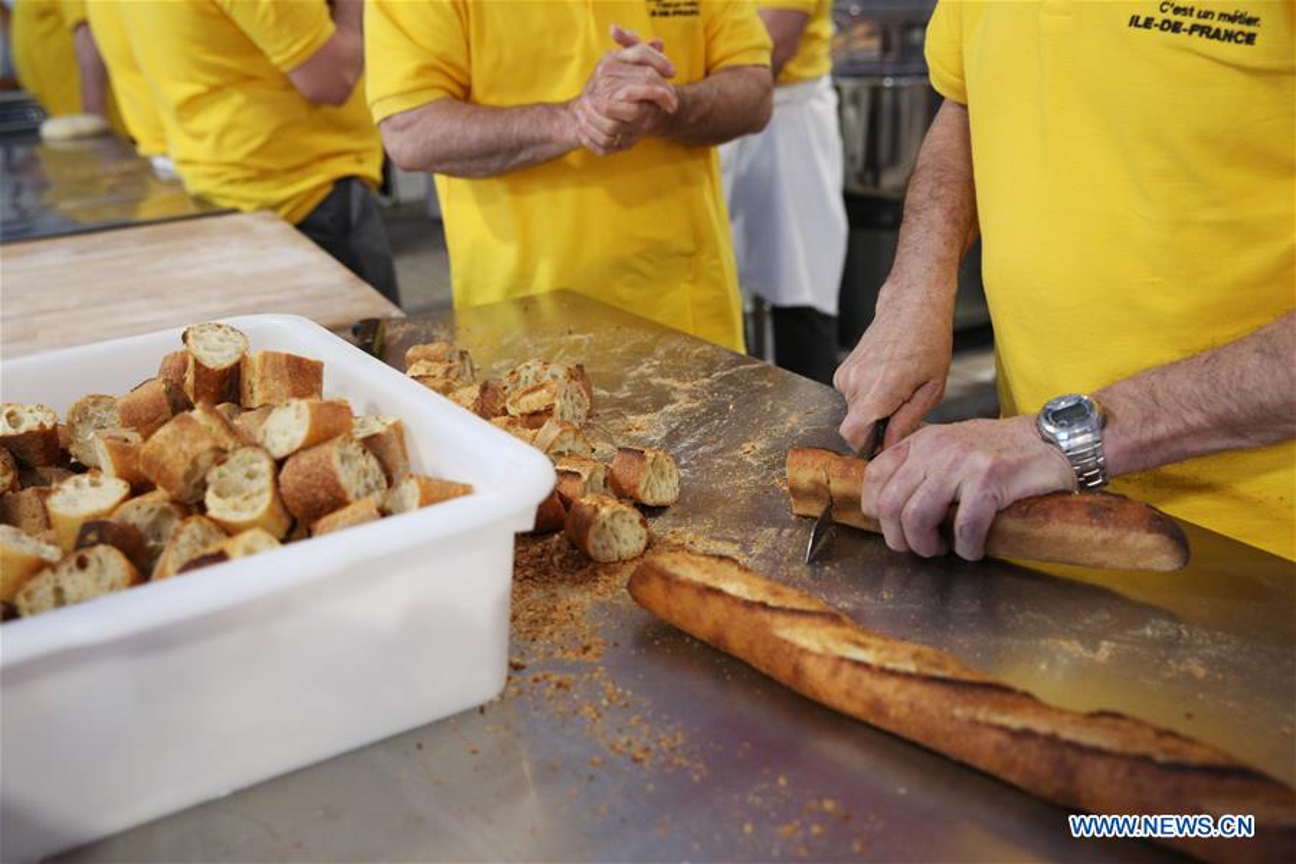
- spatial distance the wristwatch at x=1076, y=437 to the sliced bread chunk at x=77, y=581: 0.68 m.
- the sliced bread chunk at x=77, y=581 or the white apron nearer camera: The sliced bread chunk.
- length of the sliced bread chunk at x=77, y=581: 0.07 m.
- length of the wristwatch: 0.07 m.
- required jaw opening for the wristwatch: 0.04 m.
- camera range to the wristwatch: 1.25 m.
